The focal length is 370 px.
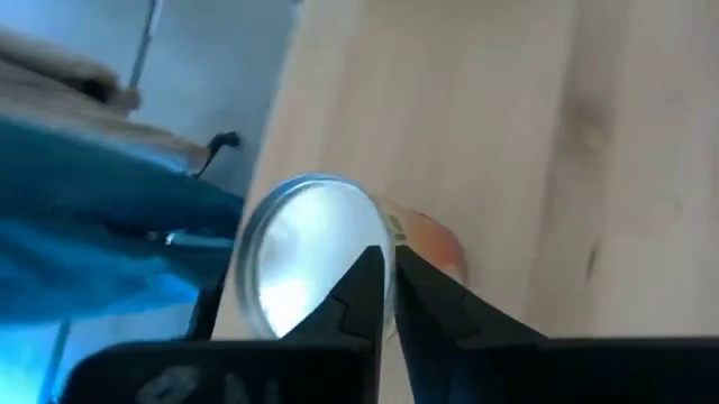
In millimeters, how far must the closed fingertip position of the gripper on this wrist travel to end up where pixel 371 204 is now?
19

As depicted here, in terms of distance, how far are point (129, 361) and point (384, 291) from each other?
50 mm

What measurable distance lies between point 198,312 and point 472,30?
278 mm

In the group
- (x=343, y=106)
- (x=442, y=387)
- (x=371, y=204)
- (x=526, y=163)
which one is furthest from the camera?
(x=343, y=106)

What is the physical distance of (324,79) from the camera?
10.56 inches

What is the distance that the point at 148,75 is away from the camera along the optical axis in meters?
1.711

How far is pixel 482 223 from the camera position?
19.9 cm

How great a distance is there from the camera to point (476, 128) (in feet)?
0.694

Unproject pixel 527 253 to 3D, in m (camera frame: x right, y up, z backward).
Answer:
(0.087, -0.028, -0.187)

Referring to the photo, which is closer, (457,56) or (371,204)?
(371,204)

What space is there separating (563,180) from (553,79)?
0.213 ft

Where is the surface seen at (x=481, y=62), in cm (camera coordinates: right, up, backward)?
(7.4, 8.3, -21.9)

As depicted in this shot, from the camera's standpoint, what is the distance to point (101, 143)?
32.84 inches

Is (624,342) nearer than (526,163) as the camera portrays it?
Yes

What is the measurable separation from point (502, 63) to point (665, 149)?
4.16 inches

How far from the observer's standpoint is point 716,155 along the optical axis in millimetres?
197

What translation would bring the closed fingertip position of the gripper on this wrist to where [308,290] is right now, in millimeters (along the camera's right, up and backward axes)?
(-27, -11, -10)

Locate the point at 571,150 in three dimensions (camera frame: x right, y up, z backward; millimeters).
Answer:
(134, 31, -229)

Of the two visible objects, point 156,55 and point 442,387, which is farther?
point 156,55

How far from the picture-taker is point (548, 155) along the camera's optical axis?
192 millimetres

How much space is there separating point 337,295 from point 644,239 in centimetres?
21.2

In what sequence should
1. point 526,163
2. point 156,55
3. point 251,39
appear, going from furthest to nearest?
point 156,55
point 251,39
point 526,163

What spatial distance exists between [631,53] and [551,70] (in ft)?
0.233

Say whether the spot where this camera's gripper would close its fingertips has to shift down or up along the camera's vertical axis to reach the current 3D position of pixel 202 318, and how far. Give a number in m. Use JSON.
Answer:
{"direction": "down", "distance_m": 0.072}

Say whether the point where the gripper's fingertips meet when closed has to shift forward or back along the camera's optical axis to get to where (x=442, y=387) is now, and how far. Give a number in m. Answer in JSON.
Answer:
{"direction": "back", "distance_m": 0.047}

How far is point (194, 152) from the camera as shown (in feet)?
3.582

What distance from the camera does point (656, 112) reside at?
213 mm
